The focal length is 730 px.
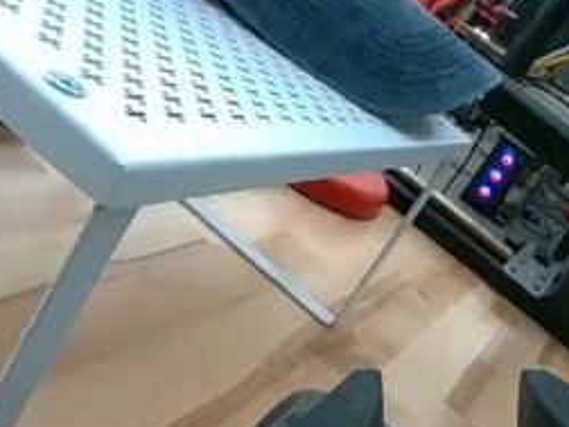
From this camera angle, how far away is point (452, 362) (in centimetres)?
52.3

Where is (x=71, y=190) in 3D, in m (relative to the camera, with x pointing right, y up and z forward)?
(-0.129, 0.013, 0.477)

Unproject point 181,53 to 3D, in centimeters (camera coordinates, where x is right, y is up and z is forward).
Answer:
(-3.5, 5.6, 26.9)

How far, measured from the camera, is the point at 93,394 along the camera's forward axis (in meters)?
0.340

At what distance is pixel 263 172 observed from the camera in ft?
0.750

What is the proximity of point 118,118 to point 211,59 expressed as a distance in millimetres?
95

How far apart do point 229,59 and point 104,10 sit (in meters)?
0.051

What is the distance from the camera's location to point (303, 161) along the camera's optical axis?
24.8 cm

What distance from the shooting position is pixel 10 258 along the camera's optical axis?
0.396 metres

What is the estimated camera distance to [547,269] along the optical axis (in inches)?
31.36

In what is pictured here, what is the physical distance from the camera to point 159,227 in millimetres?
488

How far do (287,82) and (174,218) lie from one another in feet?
0.709

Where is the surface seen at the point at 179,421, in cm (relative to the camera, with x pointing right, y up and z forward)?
(-4.8, -9.8, 34.9)

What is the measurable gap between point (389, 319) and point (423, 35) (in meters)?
0.242

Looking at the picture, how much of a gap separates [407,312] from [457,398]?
0.096 meters

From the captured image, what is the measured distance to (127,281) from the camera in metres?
0.422

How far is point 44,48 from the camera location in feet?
0.672

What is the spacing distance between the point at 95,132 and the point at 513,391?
448mm
